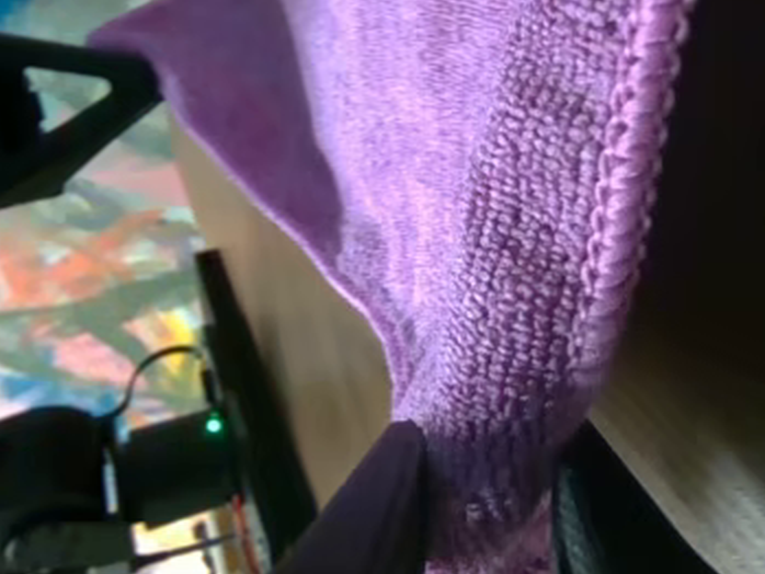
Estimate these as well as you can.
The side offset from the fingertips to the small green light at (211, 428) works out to 173 mm to the left.
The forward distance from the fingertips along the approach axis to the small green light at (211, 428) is 279 mm.
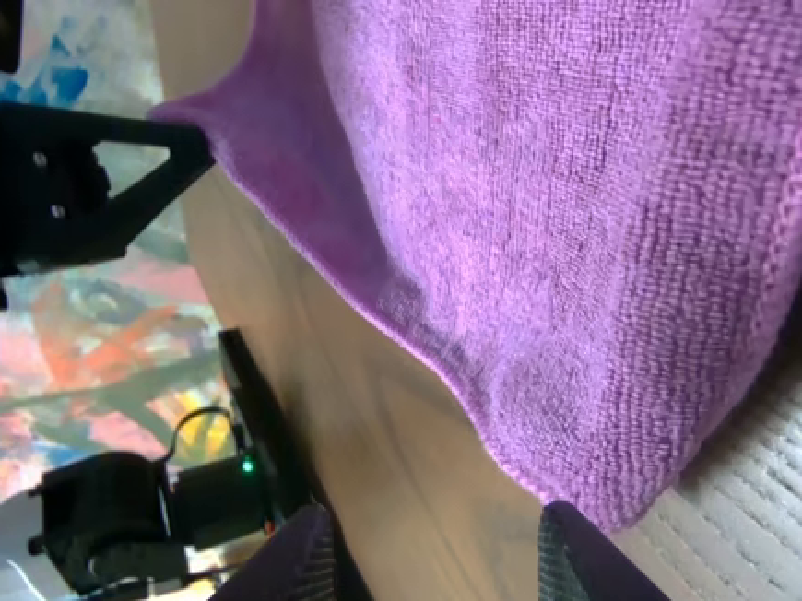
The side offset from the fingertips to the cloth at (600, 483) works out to 32 mm to the right.
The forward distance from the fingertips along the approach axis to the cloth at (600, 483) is 17 mm.
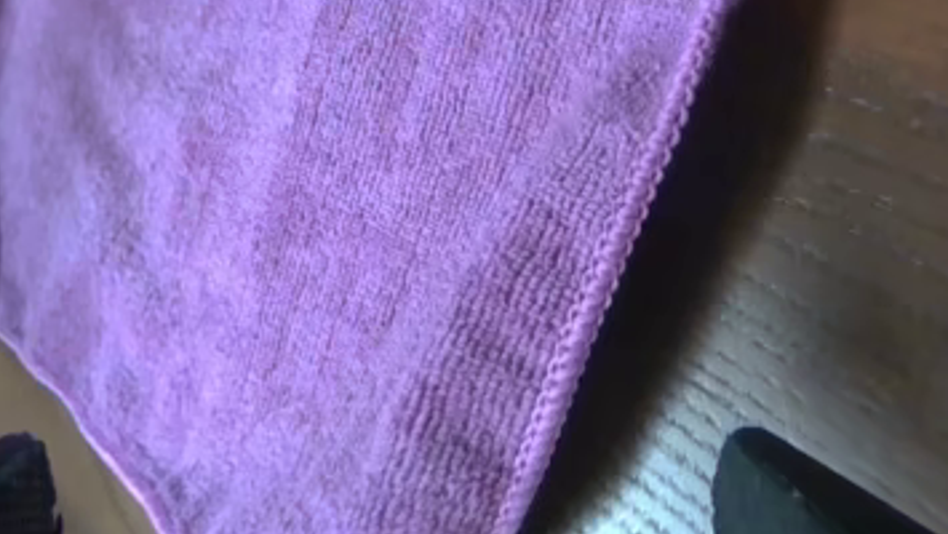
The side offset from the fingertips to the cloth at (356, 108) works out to 4 mm to the left.
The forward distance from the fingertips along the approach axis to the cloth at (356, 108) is 111 mm.
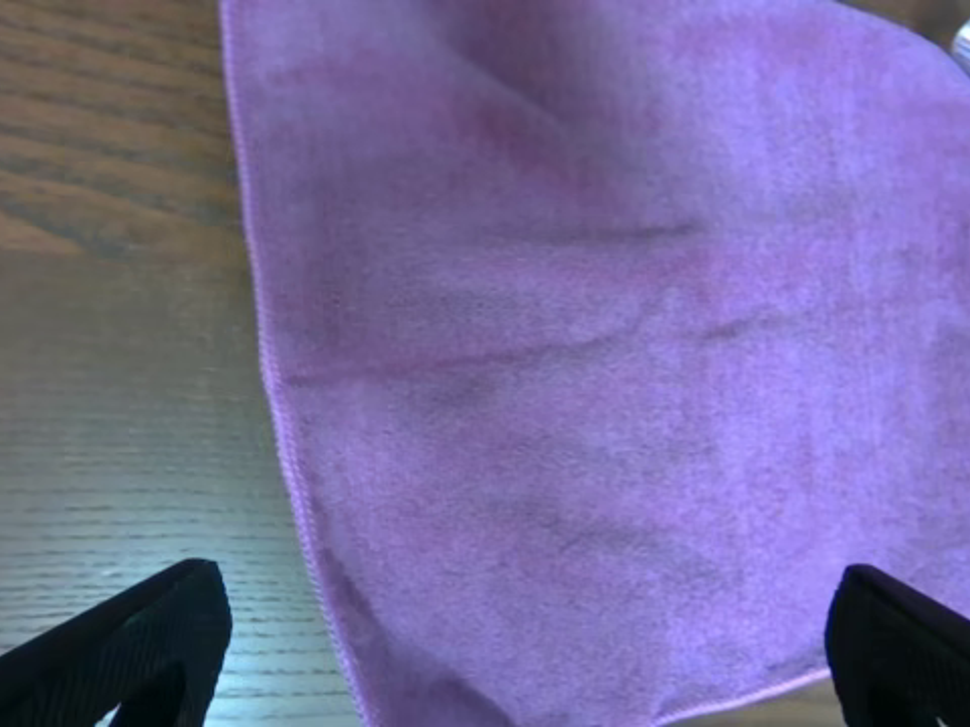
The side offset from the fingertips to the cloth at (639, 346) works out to 46 mm to the right.
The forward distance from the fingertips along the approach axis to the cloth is 163 mm.
